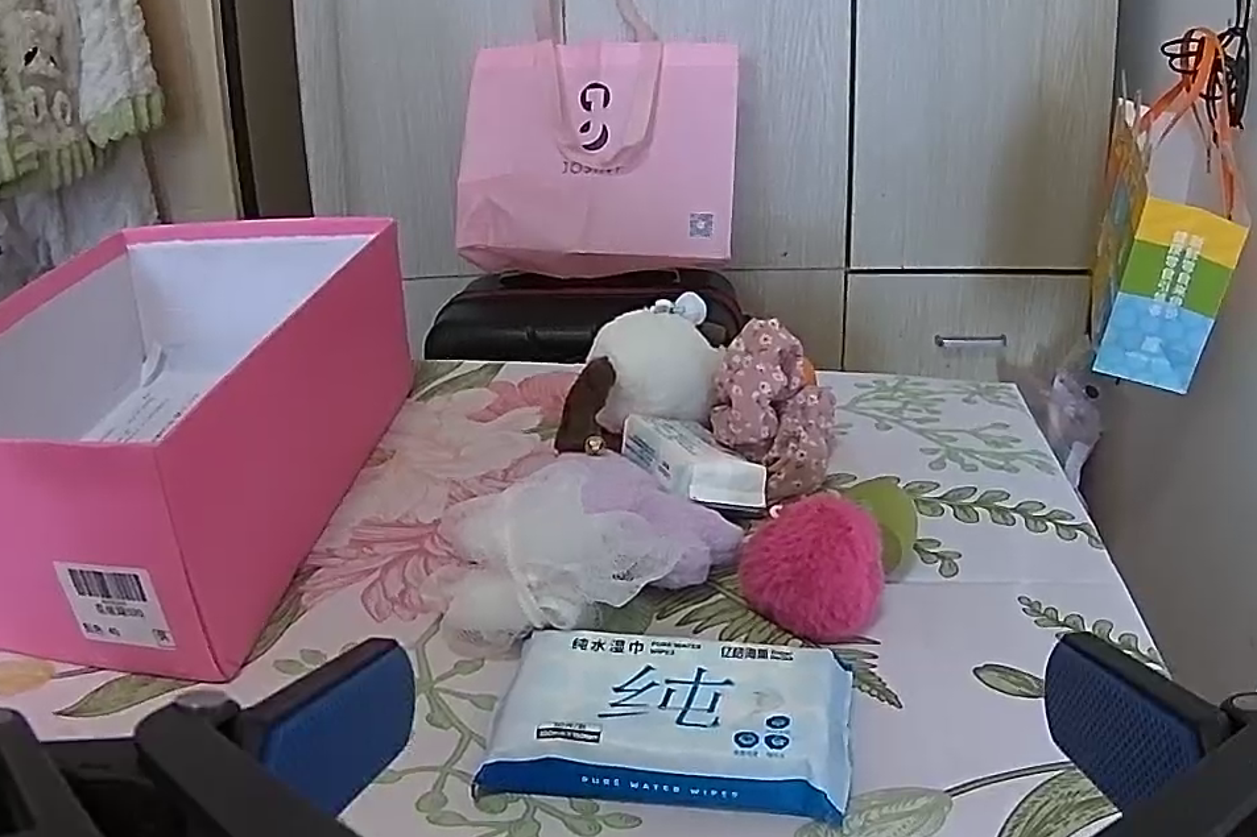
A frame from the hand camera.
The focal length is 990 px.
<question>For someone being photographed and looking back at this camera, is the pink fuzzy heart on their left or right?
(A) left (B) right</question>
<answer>(A)</answer>
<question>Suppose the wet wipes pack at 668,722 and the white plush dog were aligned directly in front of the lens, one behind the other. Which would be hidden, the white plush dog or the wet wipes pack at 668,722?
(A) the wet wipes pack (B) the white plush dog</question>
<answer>(B)</answer>
